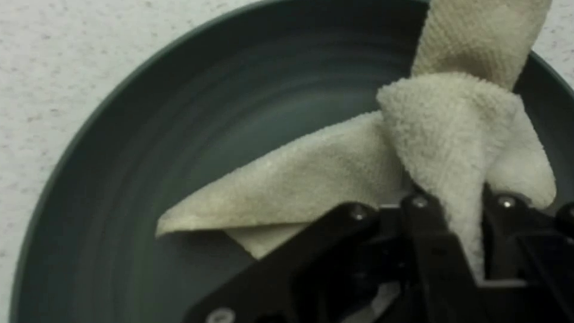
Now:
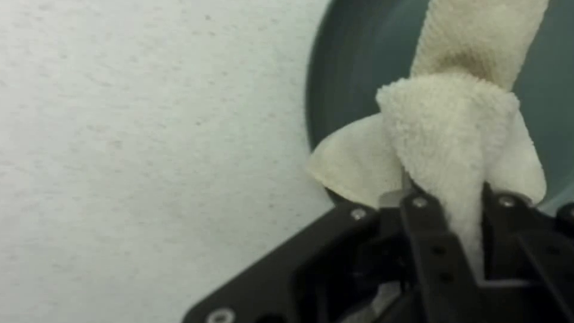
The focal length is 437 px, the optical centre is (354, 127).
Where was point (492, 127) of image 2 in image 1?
moved
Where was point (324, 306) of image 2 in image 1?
on the gripper
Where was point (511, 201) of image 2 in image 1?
on the gripper
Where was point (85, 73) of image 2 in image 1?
out of view
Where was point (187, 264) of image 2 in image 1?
out of view
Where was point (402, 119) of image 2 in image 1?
moved
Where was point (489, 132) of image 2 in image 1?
moved
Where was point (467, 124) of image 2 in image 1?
moved
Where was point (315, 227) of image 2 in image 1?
on the gripper
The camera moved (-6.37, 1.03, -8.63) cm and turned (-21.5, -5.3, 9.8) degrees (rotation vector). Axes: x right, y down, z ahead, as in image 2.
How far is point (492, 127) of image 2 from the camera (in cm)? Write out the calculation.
In image 1: it moved, so can't triangulate
Estimated depth ~ 14.3 cm
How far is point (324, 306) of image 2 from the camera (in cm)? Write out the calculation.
In image 1: it moves with the camera, so can't triangulate
Estimated depth ~ 10.7 cm
